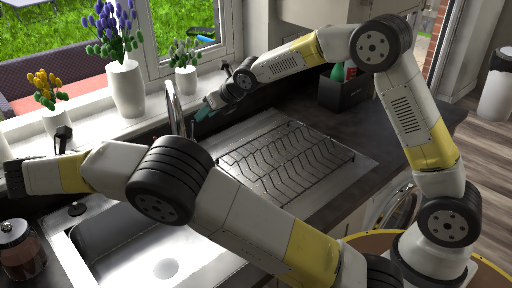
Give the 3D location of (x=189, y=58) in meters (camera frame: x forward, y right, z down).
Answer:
(1.296, -0.235, -0.302)

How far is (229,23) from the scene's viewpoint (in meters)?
1.450

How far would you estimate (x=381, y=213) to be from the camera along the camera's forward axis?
1447mm

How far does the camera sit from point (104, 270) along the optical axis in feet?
3.582

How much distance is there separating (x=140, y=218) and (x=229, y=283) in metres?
0.443

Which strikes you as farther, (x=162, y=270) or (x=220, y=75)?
(x=220, y=75)

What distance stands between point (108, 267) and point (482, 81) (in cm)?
371.6

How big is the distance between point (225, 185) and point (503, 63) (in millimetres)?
3097

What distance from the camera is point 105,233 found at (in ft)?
3.626

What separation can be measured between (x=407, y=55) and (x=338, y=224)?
1.987ft

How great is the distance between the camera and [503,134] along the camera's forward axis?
295.8cm

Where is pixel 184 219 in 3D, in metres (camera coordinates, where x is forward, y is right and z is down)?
(0.505, -0.098, 0.104)

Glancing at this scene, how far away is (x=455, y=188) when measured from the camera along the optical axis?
731 mm

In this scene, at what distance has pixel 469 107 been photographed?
3312 millimetres

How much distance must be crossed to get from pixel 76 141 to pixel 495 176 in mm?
2640

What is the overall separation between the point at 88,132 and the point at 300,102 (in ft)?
2.772

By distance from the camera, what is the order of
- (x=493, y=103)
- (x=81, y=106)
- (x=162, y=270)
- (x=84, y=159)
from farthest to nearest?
(x=493, y=103) > (x=81, y=106) > (x=162, y=270) > (x=84, y=159)

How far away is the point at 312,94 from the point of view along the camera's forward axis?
163.2 cm

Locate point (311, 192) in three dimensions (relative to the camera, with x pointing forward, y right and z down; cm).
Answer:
(111.5, 16.9, 14.7)

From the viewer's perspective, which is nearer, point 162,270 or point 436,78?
point 162,270

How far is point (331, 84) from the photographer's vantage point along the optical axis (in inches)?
56.89

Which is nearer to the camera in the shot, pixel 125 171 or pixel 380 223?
pixel 125 171

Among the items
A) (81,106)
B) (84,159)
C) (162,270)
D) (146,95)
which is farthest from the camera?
(146,95)
